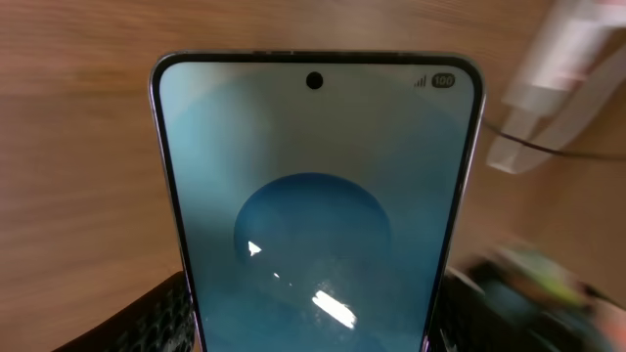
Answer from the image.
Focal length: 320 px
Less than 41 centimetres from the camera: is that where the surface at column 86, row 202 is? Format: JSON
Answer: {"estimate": true}
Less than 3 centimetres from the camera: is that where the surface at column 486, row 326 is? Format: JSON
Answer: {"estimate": false}
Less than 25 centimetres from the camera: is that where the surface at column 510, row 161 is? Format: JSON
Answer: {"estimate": false}
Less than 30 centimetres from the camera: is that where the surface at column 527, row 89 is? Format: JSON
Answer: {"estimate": false}
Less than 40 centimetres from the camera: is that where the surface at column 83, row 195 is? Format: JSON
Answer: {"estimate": true}
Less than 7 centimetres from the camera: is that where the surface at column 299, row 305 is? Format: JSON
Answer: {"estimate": false}
